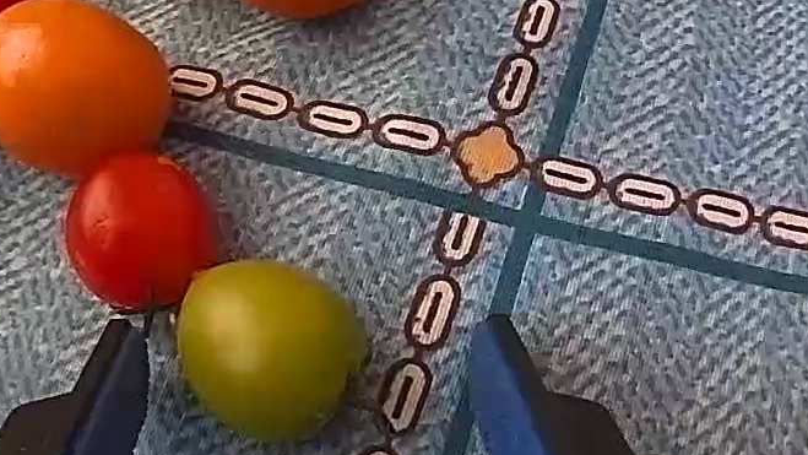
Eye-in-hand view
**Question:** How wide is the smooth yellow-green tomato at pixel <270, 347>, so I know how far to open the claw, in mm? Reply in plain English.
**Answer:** The width across the smooth yellow-green tomato at pixel <270, 347> works out to 28 millimetres.

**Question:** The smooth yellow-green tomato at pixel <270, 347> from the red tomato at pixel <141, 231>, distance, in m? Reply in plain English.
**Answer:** The distance from the smooth yellow-green tomato at pixel <270, 347> to the red tomato at pixel <141, 231> is 0.031 metres.

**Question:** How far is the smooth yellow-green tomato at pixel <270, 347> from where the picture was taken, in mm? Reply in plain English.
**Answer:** The camera sees the smooth yellow-green tomato at pixel <270, 347> at a depth of 108 millimetres.

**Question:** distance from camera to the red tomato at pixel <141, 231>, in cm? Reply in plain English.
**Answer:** The distance from the camera to the red tomato at pixel <141, 231> is 12.3 centimetres.

